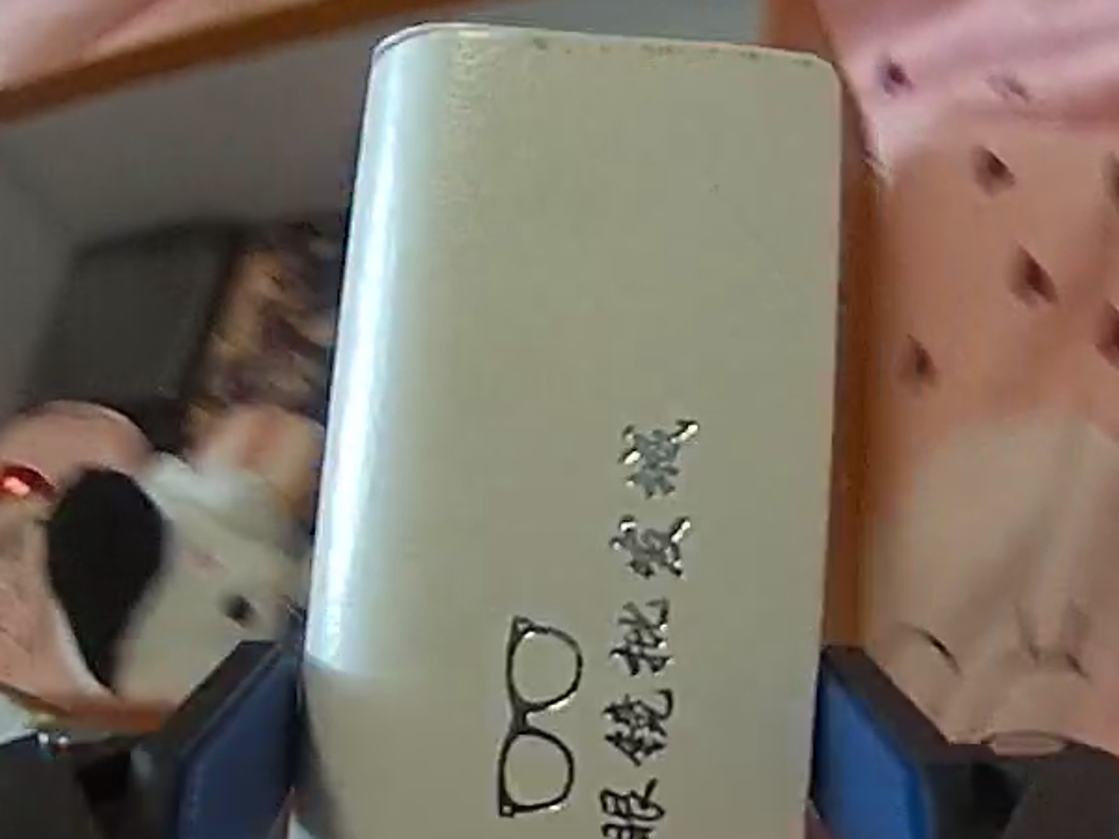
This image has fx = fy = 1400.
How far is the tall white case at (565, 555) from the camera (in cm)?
13.3
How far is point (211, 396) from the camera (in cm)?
44.4
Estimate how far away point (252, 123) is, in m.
0.44
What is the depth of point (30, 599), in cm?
38.5
